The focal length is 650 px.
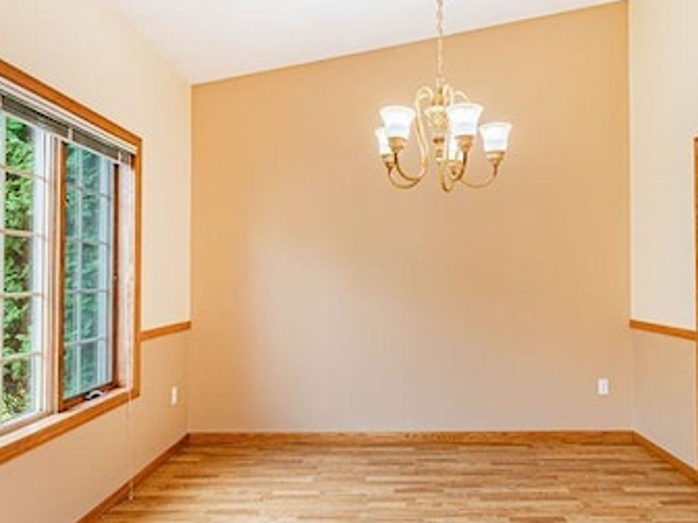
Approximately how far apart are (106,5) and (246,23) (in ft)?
2.69

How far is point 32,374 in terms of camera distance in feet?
10.2

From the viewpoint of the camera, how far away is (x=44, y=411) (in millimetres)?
3122

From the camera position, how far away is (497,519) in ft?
10.7

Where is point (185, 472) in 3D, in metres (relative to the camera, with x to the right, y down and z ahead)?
(-1.02, 1.34, 4.18)

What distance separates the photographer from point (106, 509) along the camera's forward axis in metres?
3.48

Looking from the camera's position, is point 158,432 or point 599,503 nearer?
point 599,503

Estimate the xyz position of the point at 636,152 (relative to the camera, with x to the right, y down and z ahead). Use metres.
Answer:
(2.10, -0.79, 4.64)

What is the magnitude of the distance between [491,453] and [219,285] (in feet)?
7.57

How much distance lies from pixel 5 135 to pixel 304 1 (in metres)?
1.82

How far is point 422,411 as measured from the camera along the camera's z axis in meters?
4.79

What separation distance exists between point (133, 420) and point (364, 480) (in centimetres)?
141

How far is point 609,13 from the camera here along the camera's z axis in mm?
4780

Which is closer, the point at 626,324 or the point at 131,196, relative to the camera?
the point at 131,196

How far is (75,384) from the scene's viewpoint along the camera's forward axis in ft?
11.4

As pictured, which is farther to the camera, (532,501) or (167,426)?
(167,426)

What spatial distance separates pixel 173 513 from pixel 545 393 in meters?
2.71

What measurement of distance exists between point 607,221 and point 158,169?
319cm

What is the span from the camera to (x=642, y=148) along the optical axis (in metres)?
4.54

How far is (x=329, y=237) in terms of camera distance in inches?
190

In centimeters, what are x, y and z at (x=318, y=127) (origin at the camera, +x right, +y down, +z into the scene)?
(-21, -99, 486)
